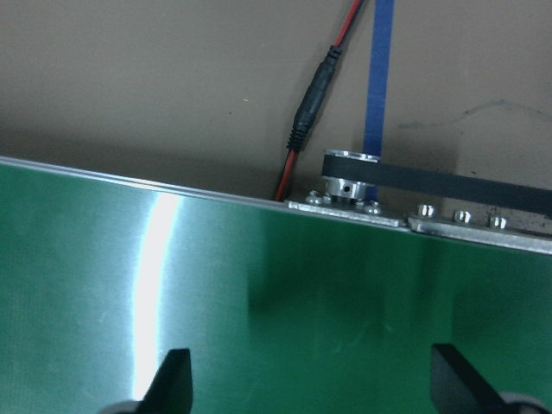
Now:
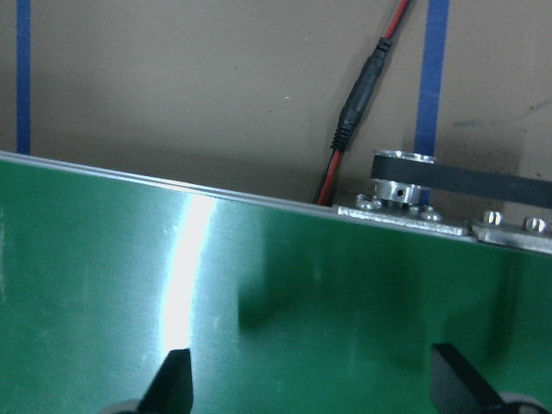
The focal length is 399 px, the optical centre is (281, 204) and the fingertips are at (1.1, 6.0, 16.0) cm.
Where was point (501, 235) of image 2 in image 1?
[431, 226]
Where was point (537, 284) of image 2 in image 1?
[462, 269]
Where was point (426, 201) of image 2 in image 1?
[373, 197]
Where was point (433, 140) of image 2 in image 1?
[380, 140]
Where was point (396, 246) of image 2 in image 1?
[343, 237]
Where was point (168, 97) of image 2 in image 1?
[130, 98]
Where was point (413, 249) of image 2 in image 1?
[358, 239]
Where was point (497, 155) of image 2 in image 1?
[437, 154]
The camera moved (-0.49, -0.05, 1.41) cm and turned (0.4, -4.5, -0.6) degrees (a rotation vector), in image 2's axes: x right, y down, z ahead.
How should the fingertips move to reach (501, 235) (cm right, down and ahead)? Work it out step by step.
In image 1: (431, 226)
Lens distortion: small
With the camera's turn undone = (431, 226) rotated by (-0.4, 4.5, 0.6) degrees = (468, 231)
Parallax in x = 468 - 501 = -33 px
Pixels from centre = 468 - 281 = 187 px
Depth = (focal length * move right - pixels from centre * move ahead) / parallax = (399 * (-0.49) - 187 * 1.41) / (-33) = (-195.51 - 263.67) / (-33) = -459.18 / (-33) = 13.9 cm
Right of the camera = (x - centre x) * depth / focal length = (501 - 281) * 13.9 / 399 = 7.7 cm
Down from the camera = (y - centre y) * depth / focal length = (235 - 204) * 13.9 / 399 = 1.1 cm
From the fingertips = (right, down, depth) - fingertips = (7.7, 1.1, 13.9) - (1.1, 6.0, 16.0) = (6.6, -4.9, -2.1) cm
Between the fingers? no
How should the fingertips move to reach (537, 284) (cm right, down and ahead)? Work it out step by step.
In image 1: (462, 269)
Lens distortion: small
With the camera's turn undone = (462, 269) rotated by (-0.4, 4.5, 0.6) degrees = (501, 277)
Parallax in x = 501 - 537 = -36 px
Pixels from centre = 501 - 281 = 220 px
Depth = (focal length * move right - pixels from centre * move ahead) / parallax = (399 * (-0.49) - 220 * 1.41) / (-36) = (-195.51 - 310.2) / (-36) = -505.71 / (-36) = 14.0 cm
Right of the camera = (x - centre x) * depth / focal length = (537 - 281) * 14.0 / 399 = 9.0 cm
Down from the camera = (y - centre y) * depth / focal length = (284 - 204) * 14.0 / 399 = 2.8 cm
From the fingertips = (right, down, depth) - fingertips = (9.0, 2.8, 14.0) - (1.1, 6.0, 16.0) = (7.9, -3.2, -2.0) cm
Between the fingers? no
